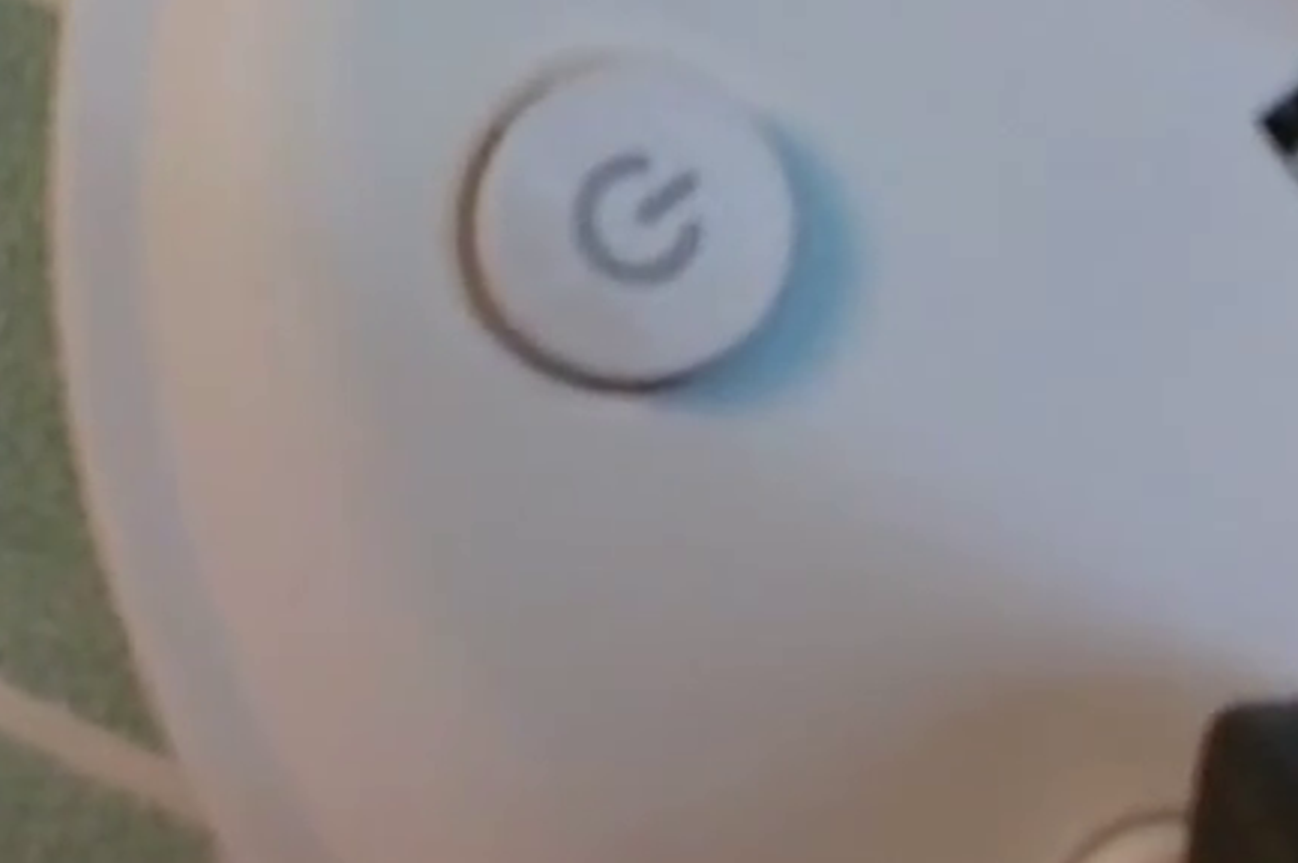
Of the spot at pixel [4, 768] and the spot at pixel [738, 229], the spot at pixel [4, 768] is lower.
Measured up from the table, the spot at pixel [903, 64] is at 3.2 centimeters.
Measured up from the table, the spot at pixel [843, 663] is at 3.2 centimeters.
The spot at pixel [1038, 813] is 3.2 centimeters above the table.
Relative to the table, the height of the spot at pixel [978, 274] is 3.2 centimeters.
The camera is 15.7 centimeters above the table.
